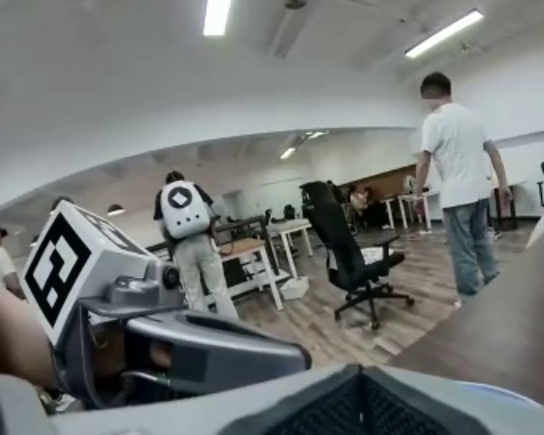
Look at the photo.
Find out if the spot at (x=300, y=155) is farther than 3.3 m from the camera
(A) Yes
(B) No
(A)

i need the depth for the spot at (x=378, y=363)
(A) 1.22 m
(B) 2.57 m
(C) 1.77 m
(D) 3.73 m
(A)

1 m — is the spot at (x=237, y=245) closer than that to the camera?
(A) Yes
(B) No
(B)

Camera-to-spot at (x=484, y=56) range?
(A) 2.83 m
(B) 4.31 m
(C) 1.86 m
(A)

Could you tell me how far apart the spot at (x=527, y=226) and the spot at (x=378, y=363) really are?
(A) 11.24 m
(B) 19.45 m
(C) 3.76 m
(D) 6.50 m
(C)

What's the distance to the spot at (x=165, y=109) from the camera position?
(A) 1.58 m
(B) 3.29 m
(B)

